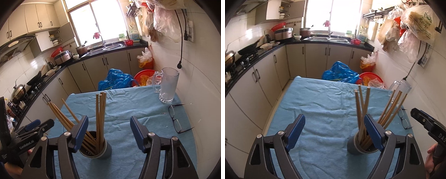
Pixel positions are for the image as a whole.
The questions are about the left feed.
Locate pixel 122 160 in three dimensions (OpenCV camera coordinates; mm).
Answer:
(46, 218, 215)

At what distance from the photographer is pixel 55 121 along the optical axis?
0.422 m

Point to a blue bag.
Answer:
(116, 80)

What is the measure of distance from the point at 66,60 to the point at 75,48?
1.676 ft

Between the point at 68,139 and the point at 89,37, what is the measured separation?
2008 mm

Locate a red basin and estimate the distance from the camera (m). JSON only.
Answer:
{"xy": [143, 75], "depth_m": 0.785}

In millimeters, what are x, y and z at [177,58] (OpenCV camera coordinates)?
(475, -256, 403)

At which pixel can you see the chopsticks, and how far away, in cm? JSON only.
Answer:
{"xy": [101, 117], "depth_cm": 17.1}

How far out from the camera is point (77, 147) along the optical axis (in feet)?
0.223

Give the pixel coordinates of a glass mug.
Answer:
(167, 85)

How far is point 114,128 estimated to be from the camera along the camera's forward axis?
12.64 inches

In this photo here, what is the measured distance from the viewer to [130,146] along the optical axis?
0.250 metres

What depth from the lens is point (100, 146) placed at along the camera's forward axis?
206 millimetres

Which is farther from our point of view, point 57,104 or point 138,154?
point 57,104

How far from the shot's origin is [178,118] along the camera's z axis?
0.838ft

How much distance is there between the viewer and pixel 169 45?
454mm

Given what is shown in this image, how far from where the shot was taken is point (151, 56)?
906 millimetres

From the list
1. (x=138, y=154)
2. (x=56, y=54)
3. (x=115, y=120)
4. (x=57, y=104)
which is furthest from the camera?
(x=56, y=54)

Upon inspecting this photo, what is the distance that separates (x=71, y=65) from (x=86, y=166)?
151.8 cm

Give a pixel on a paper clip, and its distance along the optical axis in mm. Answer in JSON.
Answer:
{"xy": [163, 113], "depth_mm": 302}

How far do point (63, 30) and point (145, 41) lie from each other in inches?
68.42

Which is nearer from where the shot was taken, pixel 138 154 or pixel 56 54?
pixel 138 154

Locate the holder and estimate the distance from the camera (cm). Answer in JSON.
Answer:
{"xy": [106, 151], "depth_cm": 20.2}
